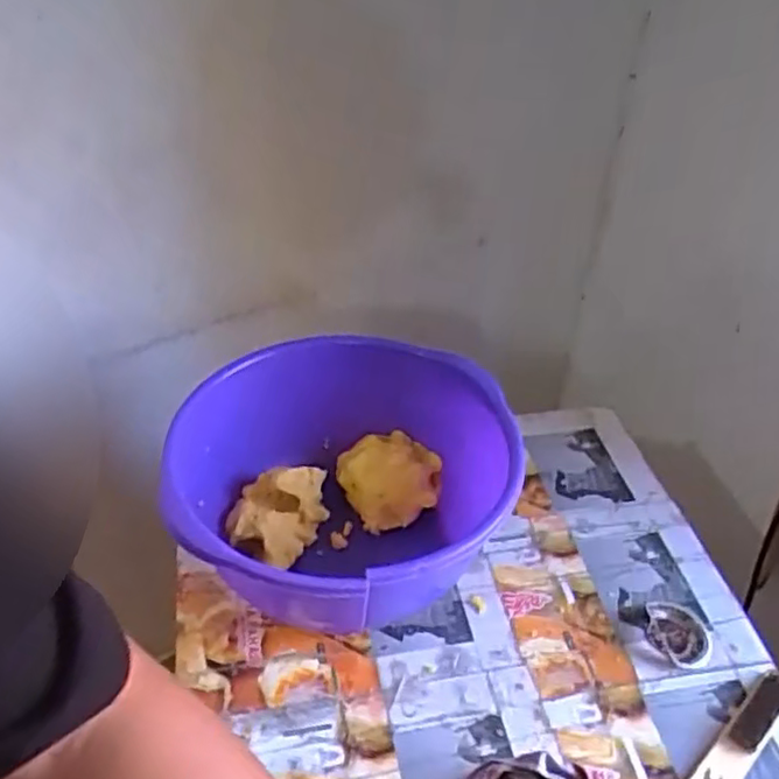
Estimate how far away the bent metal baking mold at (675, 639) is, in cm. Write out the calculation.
Edges: (678, 604), (678, 668)
Actual size ≈ 6.5 cm
Size in the image = 668 − 604 = 64 px
Focal length ≈ 740 px
Depth = focal length × actual size / size in the image = 740 × 6.5 / 64 = 75.2 cm
